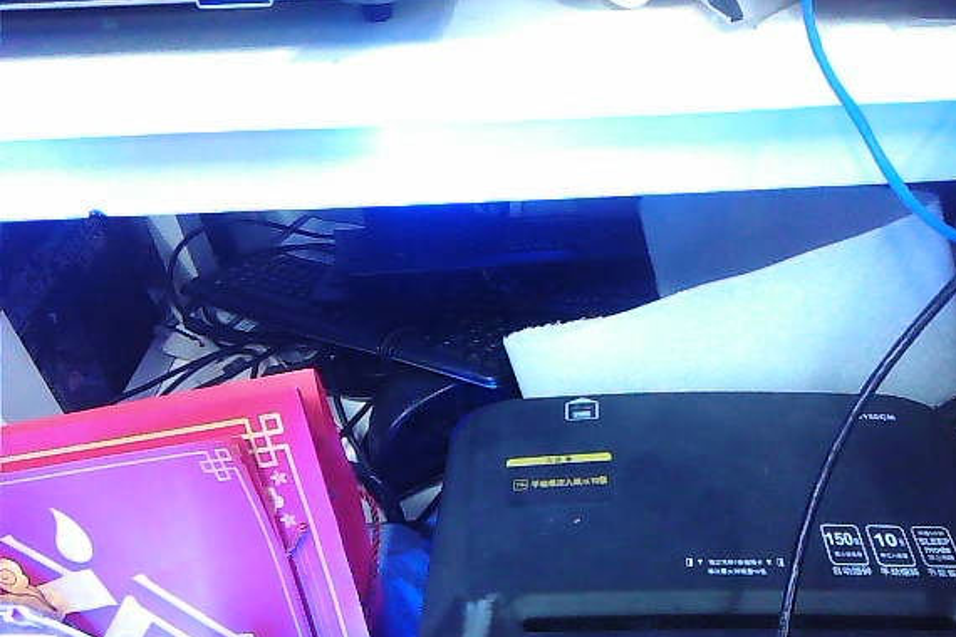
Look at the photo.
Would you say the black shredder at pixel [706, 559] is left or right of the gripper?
right
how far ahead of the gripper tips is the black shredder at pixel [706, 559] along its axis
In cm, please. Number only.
22.4
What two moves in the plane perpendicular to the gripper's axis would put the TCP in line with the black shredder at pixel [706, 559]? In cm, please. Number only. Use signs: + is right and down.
9.2, 25.6
